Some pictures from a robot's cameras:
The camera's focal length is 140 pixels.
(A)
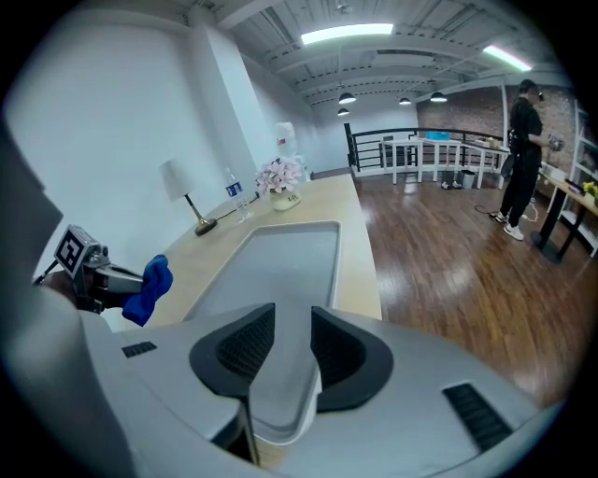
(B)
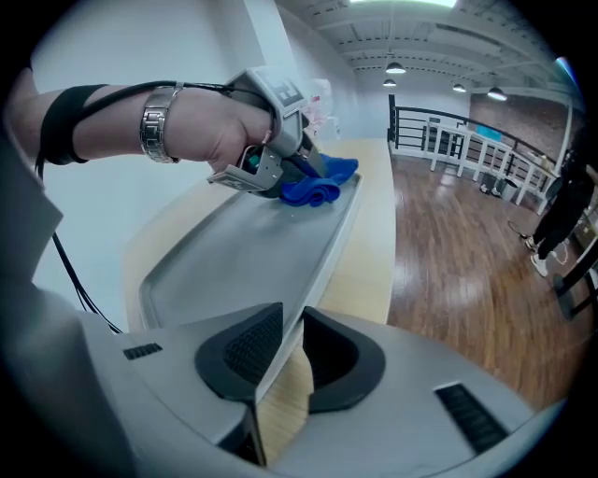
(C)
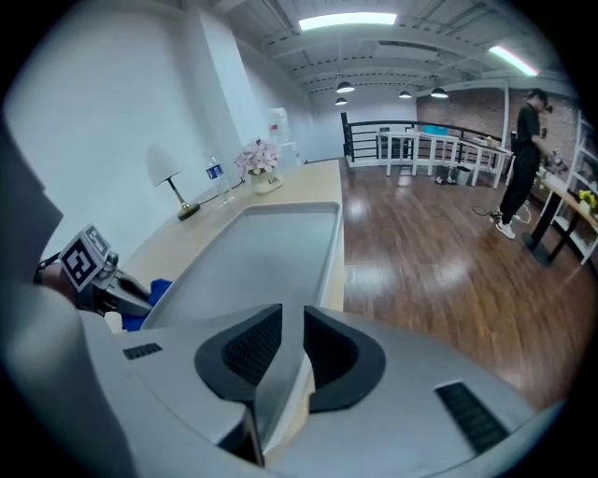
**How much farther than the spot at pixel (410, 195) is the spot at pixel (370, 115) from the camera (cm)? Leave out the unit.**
177.7

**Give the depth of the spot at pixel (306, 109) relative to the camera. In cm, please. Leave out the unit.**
359.7

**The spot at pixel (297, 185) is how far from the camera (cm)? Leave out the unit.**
51.5

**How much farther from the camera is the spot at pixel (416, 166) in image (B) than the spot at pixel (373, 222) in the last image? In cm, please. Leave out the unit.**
45.4

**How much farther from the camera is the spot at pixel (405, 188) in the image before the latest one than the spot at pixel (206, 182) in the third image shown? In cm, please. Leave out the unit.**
44.8

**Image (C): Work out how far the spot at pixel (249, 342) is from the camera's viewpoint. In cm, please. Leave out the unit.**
6.7

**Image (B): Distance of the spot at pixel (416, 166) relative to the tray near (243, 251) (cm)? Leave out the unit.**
297.4

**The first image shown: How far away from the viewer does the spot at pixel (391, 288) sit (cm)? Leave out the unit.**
88.3

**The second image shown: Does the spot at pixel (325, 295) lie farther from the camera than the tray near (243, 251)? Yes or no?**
No.

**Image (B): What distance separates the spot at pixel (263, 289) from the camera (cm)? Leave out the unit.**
14.2

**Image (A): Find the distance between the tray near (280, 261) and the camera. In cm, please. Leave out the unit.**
30.2

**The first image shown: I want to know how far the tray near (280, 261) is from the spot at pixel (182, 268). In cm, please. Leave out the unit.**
40.6

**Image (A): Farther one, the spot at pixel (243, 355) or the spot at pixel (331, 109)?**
spot at pixel (331, 109)

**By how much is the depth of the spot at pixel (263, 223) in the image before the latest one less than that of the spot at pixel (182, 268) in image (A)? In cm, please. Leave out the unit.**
20.1

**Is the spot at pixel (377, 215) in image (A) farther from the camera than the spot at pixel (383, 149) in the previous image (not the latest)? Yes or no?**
Yes.

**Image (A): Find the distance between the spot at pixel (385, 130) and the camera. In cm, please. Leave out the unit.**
230.7

